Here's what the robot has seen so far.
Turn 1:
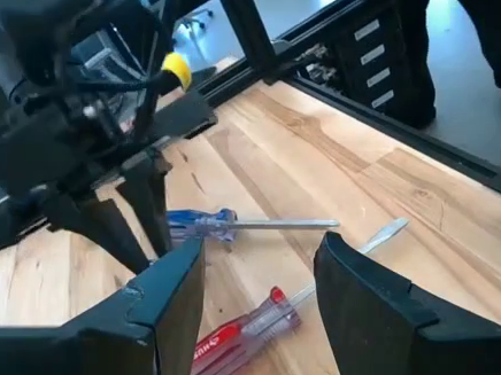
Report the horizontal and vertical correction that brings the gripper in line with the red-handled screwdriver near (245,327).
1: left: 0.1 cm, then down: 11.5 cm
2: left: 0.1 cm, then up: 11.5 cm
1
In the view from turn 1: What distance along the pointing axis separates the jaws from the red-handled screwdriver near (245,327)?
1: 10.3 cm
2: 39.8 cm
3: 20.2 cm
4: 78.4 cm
1
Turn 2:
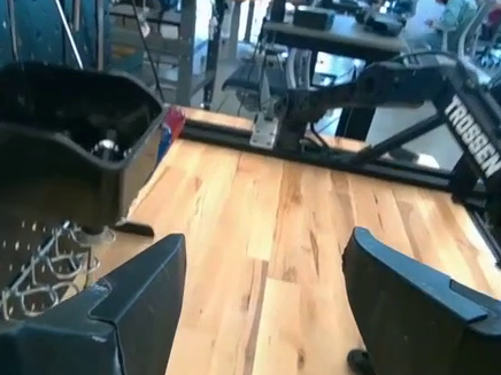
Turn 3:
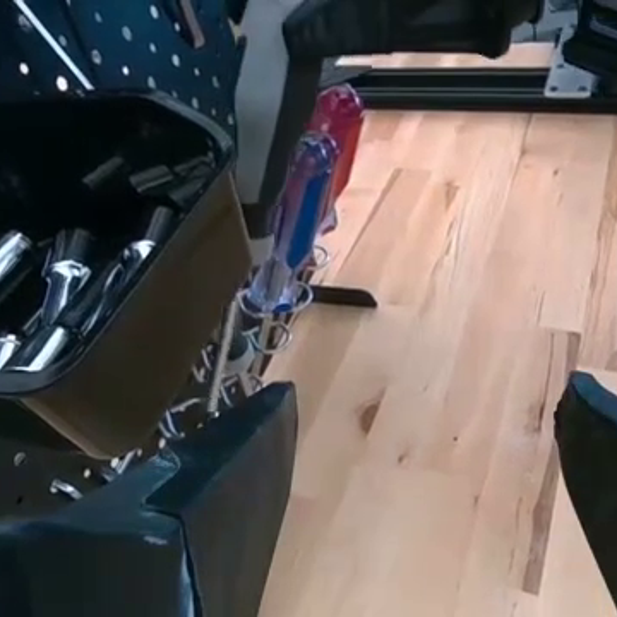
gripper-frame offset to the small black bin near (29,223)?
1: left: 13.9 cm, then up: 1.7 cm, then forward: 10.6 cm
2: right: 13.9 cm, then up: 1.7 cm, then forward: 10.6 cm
1
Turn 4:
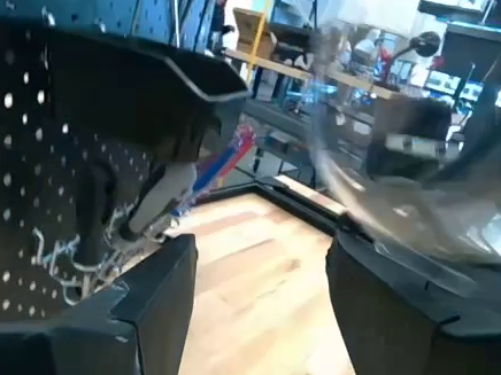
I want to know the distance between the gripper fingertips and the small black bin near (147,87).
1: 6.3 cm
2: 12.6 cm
2
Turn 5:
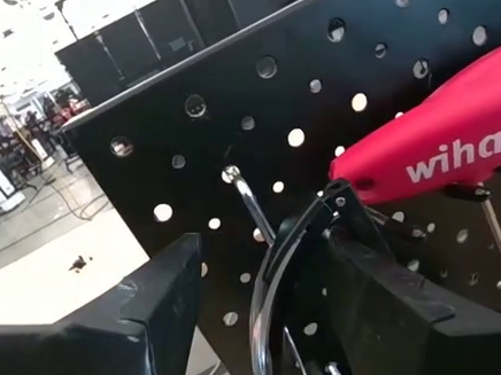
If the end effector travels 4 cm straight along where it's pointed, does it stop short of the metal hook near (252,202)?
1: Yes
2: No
2
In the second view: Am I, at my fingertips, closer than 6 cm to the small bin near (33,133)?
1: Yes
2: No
2
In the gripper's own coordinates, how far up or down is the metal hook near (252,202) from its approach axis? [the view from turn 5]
Up: 0.6 cm.
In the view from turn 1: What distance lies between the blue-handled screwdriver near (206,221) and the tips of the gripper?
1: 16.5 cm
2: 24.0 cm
2
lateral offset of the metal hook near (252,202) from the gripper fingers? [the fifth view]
Left: 0.3 cm.
